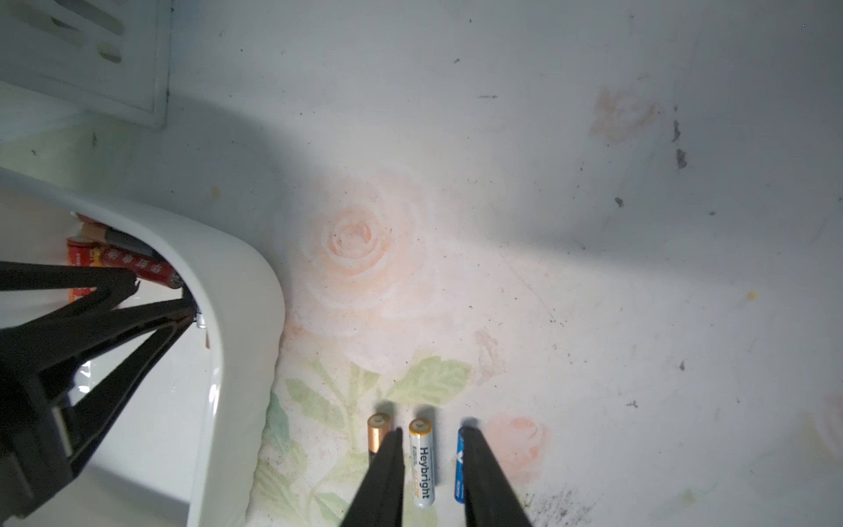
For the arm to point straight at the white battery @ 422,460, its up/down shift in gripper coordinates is 86 mm down.
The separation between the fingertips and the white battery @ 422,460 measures 98 mm.
